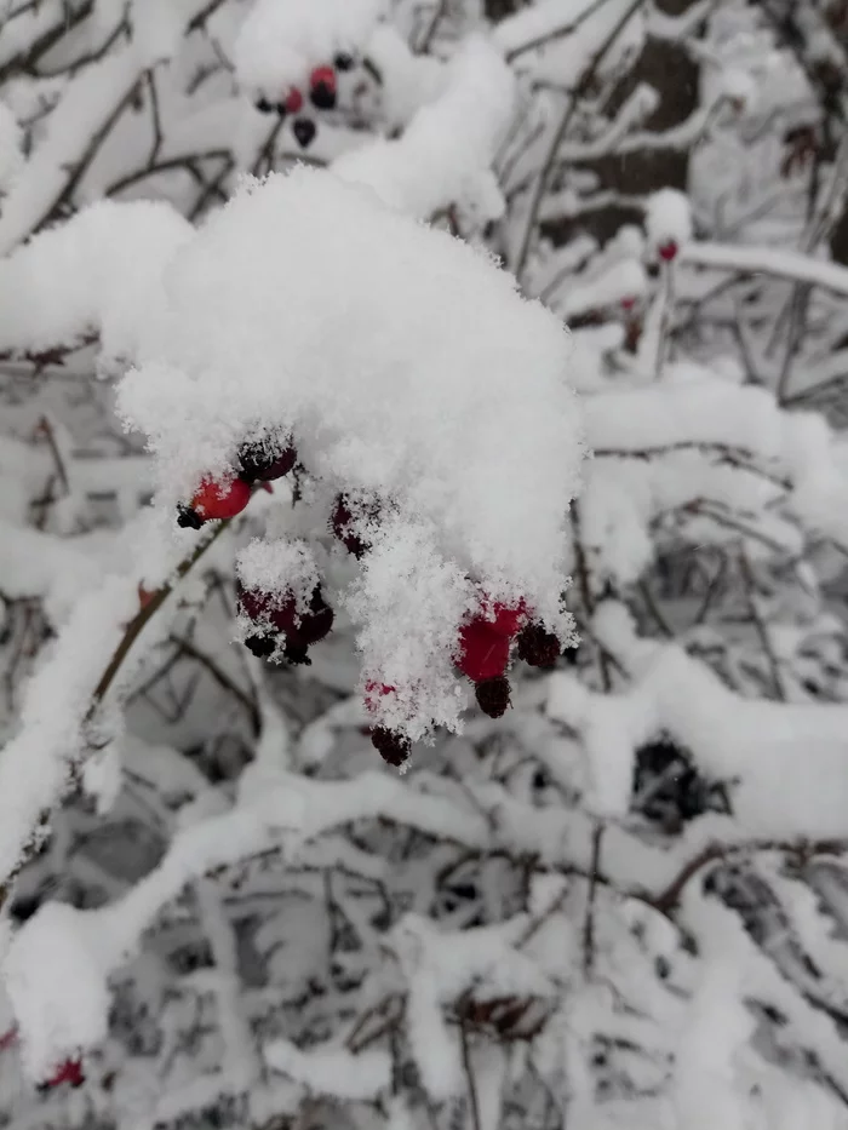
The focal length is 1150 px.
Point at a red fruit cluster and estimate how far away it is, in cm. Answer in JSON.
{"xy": [236, 487], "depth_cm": 19.9}
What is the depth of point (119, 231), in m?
0.285
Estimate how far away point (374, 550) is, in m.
0.196
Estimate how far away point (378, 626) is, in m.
0.198
